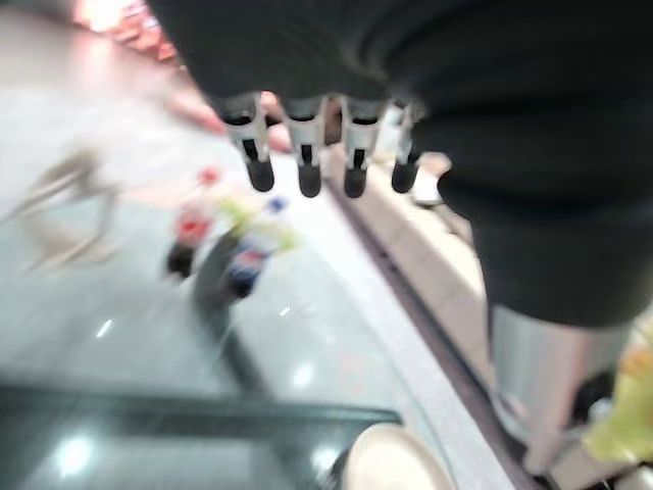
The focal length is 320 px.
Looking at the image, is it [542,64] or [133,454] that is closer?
[542,64]

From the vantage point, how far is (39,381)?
0.334 m

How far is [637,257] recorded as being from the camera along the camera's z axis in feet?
0.157

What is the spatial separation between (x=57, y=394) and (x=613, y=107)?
465 mm

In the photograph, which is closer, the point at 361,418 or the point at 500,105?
the point at 500,105

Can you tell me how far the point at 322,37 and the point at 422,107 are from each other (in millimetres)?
24

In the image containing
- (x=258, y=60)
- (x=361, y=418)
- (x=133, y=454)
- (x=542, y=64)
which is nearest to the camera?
(x=542, y=64)

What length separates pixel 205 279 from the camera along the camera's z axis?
21.67 inches

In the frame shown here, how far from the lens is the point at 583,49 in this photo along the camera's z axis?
0.039 metres

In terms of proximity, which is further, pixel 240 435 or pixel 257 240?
pixel 257 240

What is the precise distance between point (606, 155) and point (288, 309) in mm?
585

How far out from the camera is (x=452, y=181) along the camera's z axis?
0.200ft

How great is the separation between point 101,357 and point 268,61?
0.435 metres

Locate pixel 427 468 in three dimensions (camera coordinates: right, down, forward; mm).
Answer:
(147, 320, 497)

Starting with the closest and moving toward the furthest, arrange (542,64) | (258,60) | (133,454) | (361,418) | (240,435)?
(542,64), (258,60), (133,454), (240,435), (361,418)

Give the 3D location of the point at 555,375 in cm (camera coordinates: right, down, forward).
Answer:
(4.5, 2.3, 6.4)

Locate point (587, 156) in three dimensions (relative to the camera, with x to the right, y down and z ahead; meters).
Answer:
(0.035, -0.014, 0.044)

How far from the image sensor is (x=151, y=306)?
0.463m

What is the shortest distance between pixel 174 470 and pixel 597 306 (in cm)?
41.5

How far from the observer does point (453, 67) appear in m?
0.050

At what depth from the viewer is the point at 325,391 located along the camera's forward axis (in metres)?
0.516

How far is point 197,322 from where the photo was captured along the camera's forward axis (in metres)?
0.485

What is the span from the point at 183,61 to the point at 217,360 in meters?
0.445
